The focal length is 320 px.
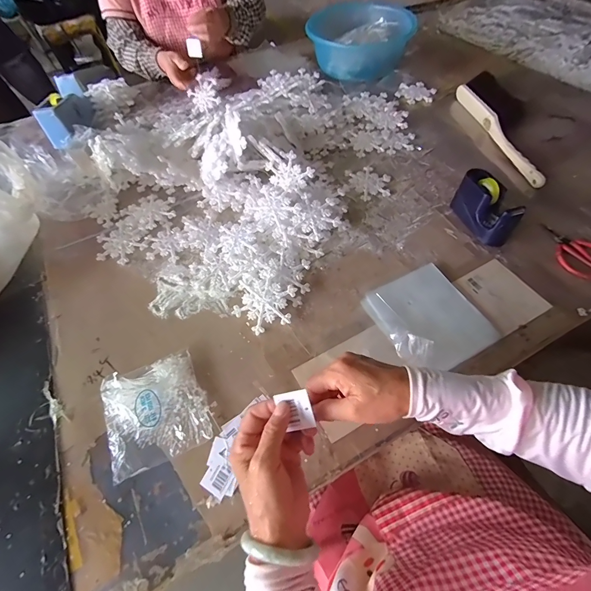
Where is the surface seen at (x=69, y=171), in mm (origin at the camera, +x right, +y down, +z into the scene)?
(-567, -312, 798)

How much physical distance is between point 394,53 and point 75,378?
1253 millimetres

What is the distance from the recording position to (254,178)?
680mm

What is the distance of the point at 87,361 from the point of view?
0.511 m

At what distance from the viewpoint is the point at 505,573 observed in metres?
0.317

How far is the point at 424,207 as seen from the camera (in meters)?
0.659

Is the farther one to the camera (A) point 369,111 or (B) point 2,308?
(A) point 369,111

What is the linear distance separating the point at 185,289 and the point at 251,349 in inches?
7.08

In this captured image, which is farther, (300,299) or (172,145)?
(172,145)

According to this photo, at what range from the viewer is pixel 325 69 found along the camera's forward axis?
1005 millimetres

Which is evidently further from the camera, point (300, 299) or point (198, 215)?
point (198, 215)

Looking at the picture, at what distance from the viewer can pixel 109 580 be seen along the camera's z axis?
364 mm

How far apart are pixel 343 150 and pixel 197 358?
23.44 inches

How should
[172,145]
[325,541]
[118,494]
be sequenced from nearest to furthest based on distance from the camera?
[118,494] < [325,541] < [172,145]

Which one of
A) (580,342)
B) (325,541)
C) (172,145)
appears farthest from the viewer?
(580,342)

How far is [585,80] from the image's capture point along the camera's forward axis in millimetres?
1266

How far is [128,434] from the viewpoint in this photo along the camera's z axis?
17.32 inches

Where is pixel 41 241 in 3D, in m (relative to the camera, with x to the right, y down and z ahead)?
(-0.539, -0.114, 0.676)

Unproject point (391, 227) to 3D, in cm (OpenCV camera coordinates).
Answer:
(19.0, -13.5, 62.9)

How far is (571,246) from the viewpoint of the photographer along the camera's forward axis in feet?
1.961

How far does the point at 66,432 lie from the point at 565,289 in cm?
83.2

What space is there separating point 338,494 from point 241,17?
1.259 metres

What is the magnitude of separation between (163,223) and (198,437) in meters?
0.439
